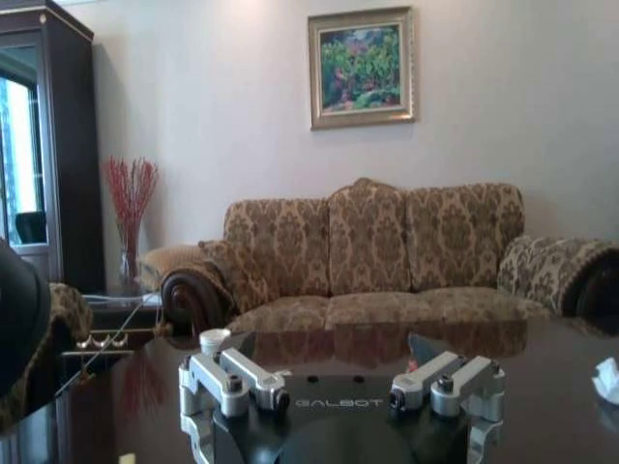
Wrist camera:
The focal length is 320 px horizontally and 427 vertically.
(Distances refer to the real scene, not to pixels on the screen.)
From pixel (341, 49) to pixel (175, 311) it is 1.9 m.
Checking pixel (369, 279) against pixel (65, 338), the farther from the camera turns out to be pixel (369, 279).
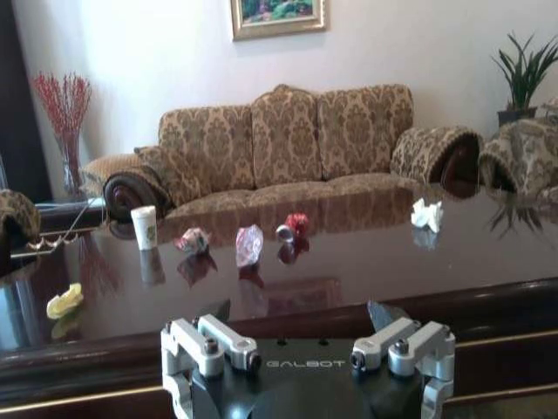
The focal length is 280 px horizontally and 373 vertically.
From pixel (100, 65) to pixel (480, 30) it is 3.4 m.
